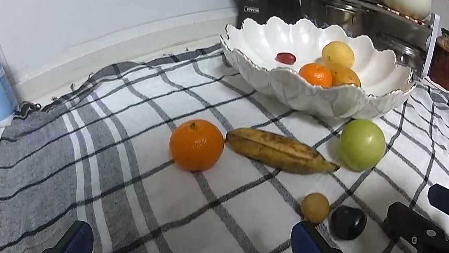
**Question:** If only a small patch of counter is free, is the dark plum the worse one to put there rather than the green apple?
**Answer:** no

**Question:** If someone meant to list the banana and the green apple from left to right but mistakenly went right to left, which would they name first, the banana or the green apple?
**Answer:** the green apple

